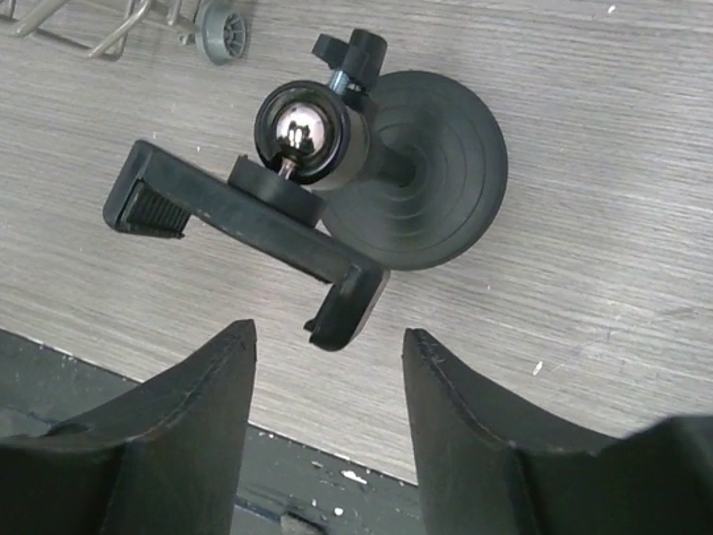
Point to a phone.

Not in view.

Estimate the distance from the camera to the surface at (94, 210). (in centimeters) No need to be exact. Just the number.

36

Tell me the distance between the camera and the clamp cradle at (243, 227). (in centimeters) No need to be exact. Just the number.

12

